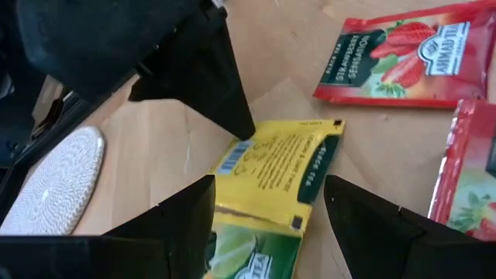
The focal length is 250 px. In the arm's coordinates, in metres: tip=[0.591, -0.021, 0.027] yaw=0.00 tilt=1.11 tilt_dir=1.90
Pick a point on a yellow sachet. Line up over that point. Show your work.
Yellow sachet: pixel (280, 167)
Spot straight below the gripper: (292, 201)
Gap right in the picture ≈ -0.005 m
Gap up in the picture ≈ 0.020 m
Picture right, in the arm's axes = (cos(yaw), sin(yaw)) = (cos(0.00), sin(0.00)) = (1.000, 0.000)
Picture up, in the arm's axes = (-sin(yaw), cos(yaw)) = (0.000, 1.000)
Move = gap right × picture right + gap up × picture up = -0.005 × (1.000, 0.000) + 0.020 × (0.000, 1.000) = (-0.005, 0.020) m
Goal = tip + move = (0.591, -0.021) + (-0.005, 0.020) = (0.586, -0.001) m
Distance to move = √((-0.005)² + 0.020²) = 0.021 m
Lined up before moving (within 0.02 m)? 0.021 ≥ 0.02, so no
